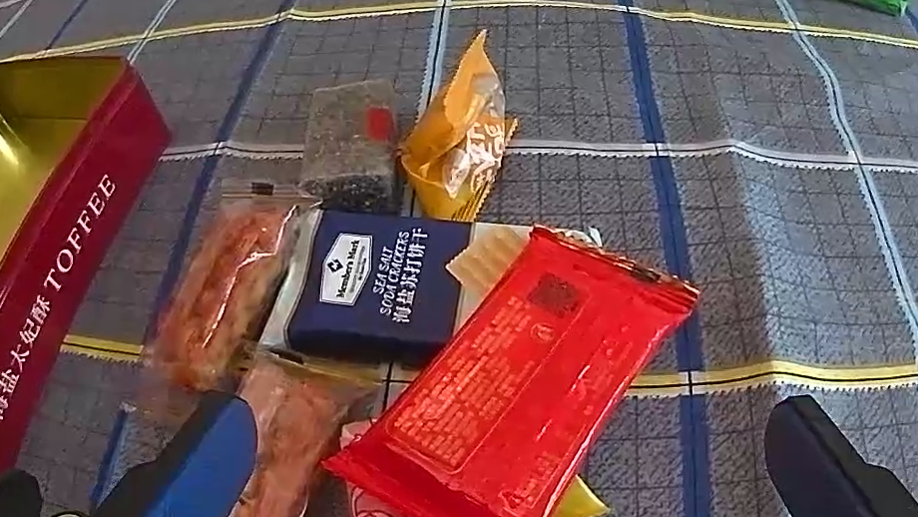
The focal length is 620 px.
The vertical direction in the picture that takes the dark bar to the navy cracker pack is down.
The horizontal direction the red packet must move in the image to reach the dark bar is left.
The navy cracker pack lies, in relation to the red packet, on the left side of it in the image.
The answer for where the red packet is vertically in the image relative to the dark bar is down.
